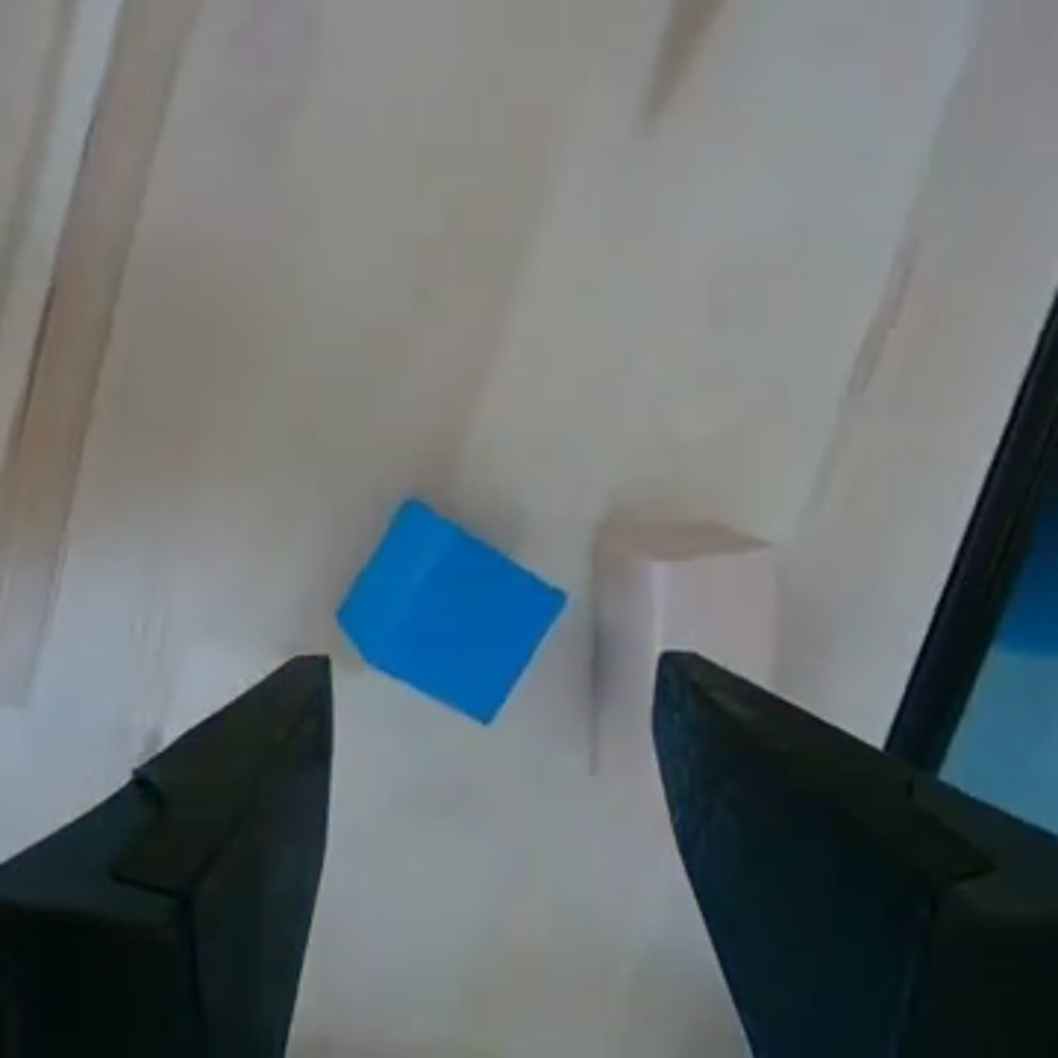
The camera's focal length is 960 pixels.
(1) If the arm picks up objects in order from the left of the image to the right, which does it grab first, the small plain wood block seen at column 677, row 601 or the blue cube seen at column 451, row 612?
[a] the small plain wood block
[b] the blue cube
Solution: [b]
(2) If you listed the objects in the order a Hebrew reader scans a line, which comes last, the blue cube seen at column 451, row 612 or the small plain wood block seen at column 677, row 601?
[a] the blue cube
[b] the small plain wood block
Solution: [a]
